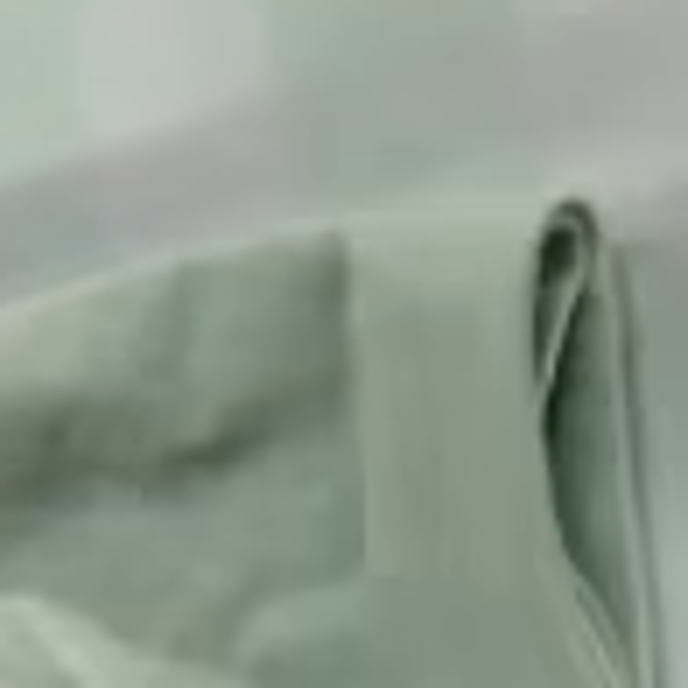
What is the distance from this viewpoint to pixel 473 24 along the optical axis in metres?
0.205

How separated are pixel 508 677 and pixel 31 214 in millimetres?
110

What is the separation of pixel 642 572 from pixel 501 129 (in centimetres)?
5.7

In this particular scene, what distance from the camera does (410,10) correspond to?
21.0 centimetres

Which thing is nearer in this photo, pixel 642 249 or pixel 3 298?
pixel 642 249

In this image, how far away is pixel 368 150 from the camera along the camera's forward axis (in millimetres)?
217

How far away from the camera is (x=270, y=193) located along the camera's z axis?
22.8 cm

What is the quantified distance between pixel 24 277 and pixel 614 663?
0.384 ft

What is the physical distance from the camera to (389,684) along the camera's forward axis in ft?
0.693

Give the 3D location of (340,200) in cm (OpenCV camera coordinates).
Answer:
(-0.1, -2.0, 22.2)

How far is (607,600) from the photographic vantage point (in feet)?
0.664

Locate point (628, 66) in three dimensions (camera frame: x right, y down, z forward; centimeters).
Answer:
(3.2, -3.2, 19.3)

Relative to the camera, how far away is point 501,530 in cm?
20.4

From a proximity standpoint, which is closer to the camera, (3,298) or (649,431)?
(649,431)

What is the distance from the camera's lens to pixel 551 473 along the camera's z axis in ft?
0.670

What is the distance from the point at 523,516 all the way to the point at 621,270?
1.27 inches

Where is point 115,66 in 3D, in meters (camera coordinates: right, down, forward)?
(-0.034, -0.042, 0.243)

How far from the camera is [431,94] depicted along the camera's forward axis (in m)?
0.210

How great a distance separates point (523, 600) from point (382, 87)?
6.9 cm
